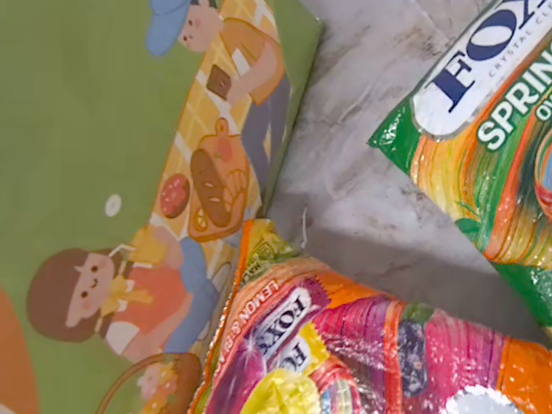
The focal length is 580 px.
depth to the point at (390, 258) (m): 0.24
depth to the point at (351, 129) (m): 0.27
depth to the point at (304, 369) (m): 0.21
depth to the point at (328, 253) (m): 0.26
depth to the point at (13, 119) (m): 0.18
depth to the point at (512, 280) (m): 0.18
